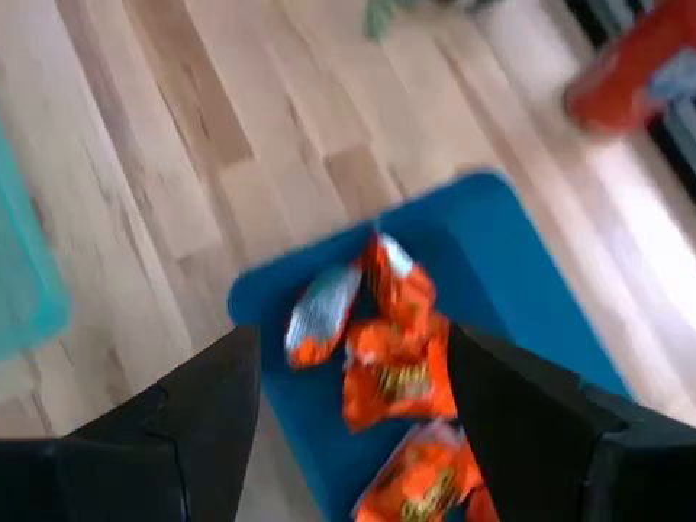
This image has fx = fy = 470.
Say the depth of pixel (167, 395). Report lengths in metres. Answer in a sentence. Relative to the camera, pixel (167, 395) sits at a depth of 0.07 m.
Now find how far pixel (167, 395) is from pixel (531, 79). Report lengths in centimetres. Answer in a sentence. Pixel (531, 79) and pixel (167, 395) are 42 cm apart.
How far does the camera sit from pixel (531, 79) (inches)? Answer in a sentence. From the viewpoint of this photo, pixel (531, 79) is 16 in away.
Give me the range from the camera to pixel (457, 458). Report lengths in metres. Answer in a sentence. Along the camera's viewing axis, pixel (457, 458) is 0.29 m out.
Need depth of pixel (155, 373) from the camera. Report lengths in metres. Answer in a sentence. Pixel (155, 373) has a depth from the camera of 0.28 m.
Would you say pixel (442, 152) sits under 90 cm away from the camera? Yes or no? Yes
